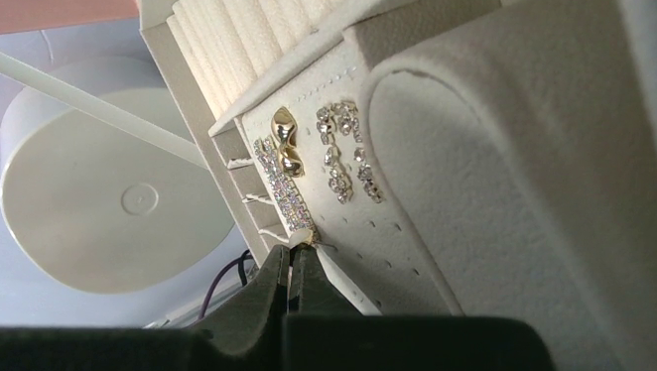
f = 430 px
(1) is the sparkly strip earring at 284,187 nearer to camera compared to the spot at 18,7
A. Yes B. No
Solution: A
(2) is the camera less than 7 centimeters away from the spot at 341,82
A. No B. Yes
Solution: A
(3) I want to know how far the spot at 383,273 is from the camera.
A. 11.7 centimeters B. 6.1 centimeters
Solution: A
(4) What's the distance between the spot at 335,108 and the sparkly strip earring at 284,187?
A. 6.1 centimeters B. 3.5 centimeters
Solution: A
